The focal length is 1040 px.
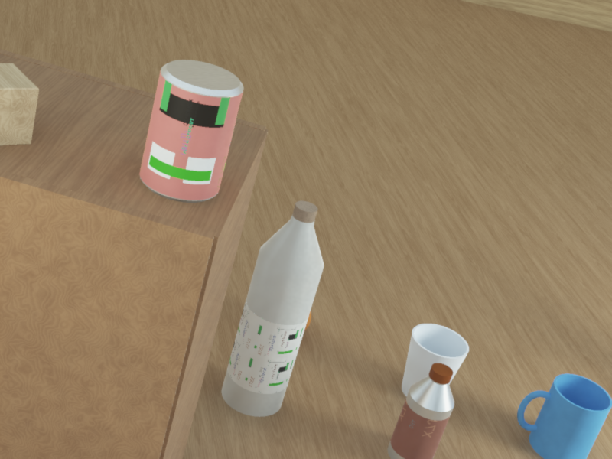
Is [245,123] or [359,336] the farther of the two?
[359,336]

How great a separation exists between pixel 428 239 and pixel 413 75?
106.6 centimetres

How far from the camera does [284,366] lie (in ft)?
4.66

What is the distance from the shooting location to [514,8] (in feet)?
13.59

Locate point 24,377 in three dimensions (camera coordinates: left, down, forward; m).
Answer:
(0.263, 0.138, 0.975)

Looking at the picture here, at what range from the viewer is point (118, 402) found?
0.97 metres

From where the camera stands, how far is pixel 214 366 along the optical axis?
1528 millimetres

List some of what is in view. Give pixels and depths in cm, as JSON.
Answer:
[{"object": "mug", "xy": [567, 419], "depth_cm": 149.9}, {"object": "can", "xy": [190, 130], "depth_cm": 89.7}]

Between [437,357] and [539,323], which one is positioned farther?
[539,323]

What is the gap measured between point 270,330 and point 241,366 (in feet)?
0.25

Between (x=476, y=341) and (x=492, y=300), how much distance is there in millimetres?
169

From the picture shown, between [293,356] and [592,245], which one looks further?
[592,245]

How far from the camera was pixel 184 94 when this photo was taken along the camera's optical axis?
884 mm

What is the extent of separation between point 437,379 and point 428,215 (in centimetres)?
84.9

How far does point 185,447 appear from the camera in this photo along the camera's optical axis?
4.366ft

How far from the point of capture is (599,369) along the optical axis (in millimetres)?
1809

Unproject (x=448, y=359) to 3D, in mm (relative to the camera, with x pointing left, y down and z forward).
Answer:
(-209, 191, 1526)

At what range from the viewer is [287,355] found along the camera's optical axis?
1412 millimetres
